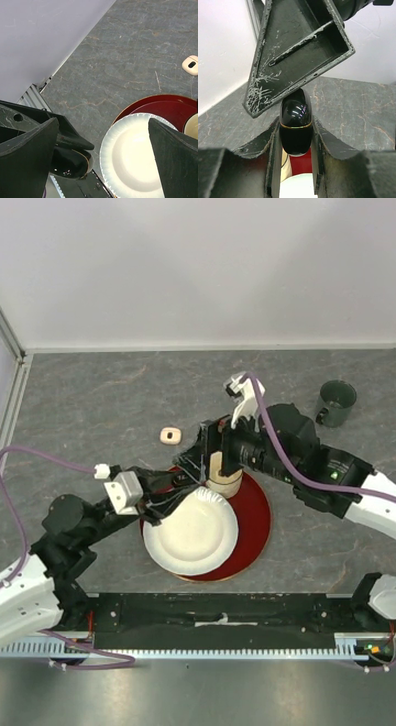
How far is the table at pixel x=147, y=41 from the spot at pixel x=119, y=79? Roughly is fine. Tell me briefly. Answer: About 0.15 metres apart.
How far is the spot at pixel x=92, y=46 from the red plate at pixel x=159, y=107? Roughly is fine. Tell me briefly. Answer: About 0.36 metres apart.
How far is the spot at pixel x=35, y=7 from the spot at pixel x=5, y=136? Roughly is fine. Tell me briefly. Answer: About 0.55 metres apart.
